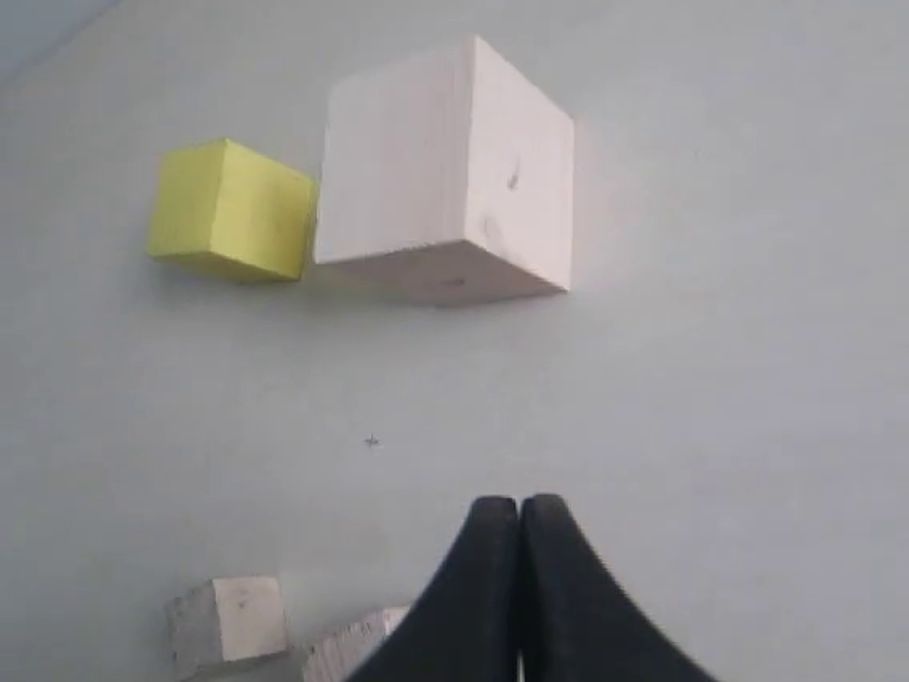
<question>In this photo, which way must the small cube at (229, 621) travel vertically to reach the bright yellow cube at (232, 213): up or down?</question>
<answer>up</answer>
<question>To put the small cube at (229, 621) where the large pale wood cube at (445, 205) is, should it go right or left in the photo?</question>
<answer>right</answer>
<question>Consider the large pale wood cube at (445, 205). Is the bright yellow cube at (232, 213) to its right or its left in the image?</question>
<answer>left</answer>
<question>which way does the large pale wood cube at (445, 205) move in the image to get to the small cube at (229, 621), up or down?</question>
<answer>down</answer>
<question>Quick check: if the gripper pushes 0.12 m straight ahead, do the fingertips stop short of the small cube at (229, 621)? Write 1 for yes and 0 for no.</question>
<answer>1</answer>
